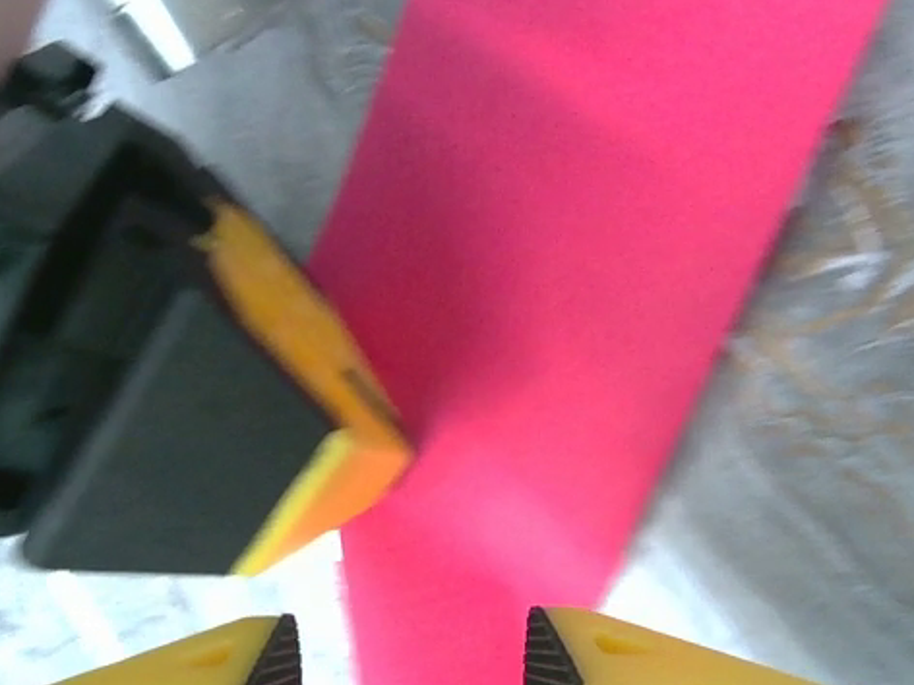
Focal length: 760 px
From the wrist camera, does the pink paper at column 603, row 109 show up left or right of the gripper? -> Right.
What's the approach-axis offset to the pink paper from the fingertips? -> 8.9 cm.
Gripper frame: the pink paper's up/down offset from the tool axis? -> 5.3 cm up.
